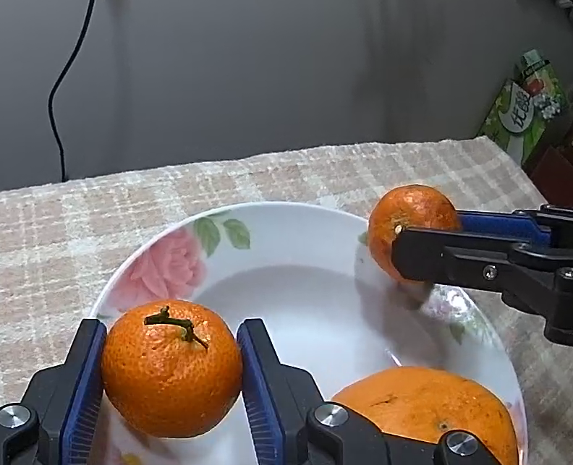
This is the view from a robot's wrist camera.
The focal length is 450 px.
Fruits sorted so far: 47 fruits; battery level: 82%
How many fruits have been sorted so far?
47 fruits
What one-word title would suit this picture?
Citrus
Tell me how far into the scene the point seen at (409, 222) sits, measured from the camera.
That's 16.5 cm.
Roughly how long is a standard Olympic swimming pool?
An Olympic swimming pool is 50 metres long.
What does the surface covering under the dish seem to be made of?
Fabric
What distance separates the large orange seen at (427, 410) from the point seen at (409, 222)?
About 7.3 cm apart.
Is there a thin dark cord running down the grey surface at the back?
Yes, there is.
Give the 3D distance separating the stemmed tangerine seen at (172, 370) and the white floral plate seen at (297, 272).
It comes to 10.6 cm.
